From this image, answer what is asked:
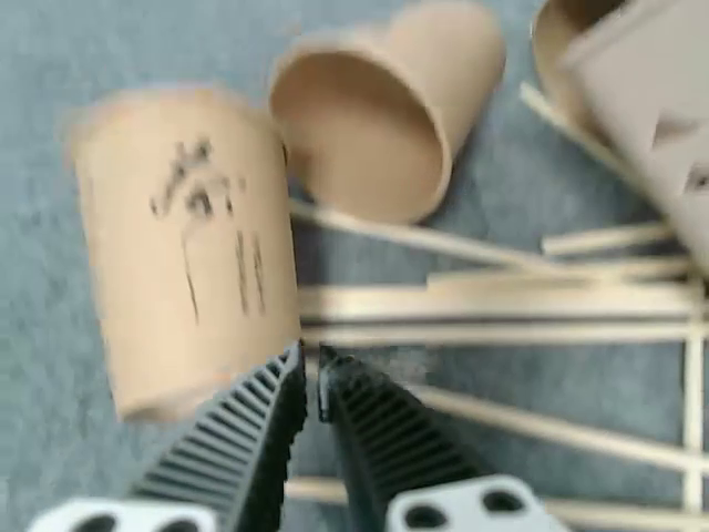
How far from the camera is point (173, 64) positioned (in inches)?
7.11

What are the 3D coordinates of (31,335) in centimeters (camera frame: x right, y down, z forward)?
(-8.8, 2.1, 14.3)

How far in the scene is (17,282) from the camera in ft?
0.482

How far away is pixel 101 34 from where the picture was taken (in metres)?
0.181

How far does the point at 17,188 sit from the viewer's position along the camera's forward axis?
0.156 meters

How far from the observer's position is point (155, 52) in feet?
0.594

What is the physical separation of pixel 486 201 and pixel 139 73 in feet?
0.419

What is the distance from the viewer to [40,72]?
0.172m

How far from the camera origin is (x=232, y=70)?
0.595 feet

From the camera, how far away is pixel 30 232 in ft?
0.496

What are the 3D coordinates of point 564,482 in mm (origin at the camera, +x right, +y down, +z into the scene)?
(60, 61, 138)

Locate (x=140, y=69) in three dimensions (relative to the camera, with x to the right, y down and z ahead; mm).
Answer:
(-72, -67, 179)

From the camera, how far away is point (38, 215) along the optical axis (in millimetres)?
153
